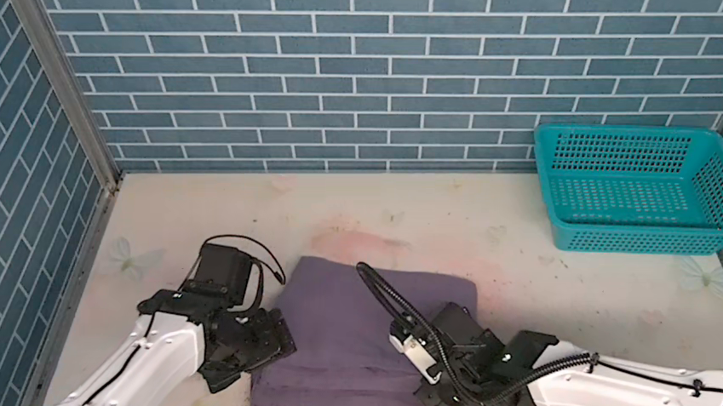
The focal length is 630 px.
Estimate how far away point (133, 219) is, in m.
1.165
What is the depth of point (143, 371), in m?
0.536
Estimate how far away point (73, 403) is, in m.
0.486
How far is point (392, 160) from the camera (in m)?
1.252
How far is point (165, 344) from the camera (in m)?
0.577
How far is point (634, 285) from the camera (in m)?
1.085
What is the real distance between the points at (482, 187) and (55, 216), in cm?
77.0
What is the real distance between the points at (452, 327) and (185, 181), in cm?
75.1
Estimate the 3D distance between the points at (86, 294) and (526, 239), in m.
0.770
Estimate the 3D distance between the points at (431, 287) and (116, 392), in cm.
62.1
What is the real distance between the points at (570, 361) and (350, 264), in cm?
57.8
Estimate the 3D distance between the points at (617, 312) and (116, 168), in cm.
98.8
